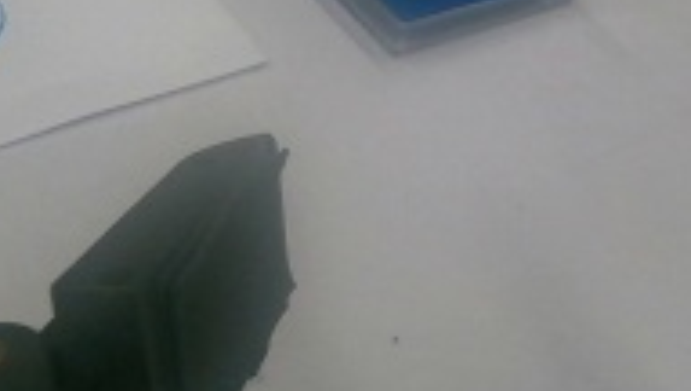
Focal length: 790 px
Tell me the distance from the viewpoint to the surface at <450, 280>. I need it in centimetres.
The camera is 20.0 centimetres from the surface at <450, 280>.
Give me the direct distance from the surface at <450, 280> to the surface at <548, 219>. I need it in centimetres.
Somewhere around 3.9 centimetres.
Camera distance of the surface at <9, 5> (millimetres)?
Approximately 245 millimetres.
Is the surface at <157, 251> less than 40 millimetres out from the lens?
No.
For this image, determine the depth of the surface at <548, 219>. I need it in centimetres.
I'd estimate 21.8 centimetres.
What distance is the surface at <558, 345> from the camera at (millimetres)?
The depth is 191 millimetres.
